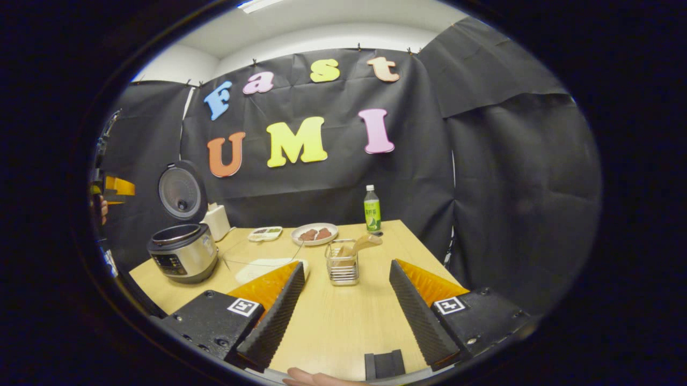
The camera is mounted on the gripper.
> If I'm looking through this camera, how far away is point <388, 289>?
About 343 millimeters
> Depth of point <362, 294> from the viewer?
About 340 millimeters
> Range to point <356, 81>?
About 867 millimeters
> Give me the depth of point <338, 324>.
About 242 millimeters
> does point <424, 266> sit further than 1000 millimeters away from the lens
Nope
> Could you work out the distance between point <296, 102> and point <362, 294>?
About 1147 millimeters
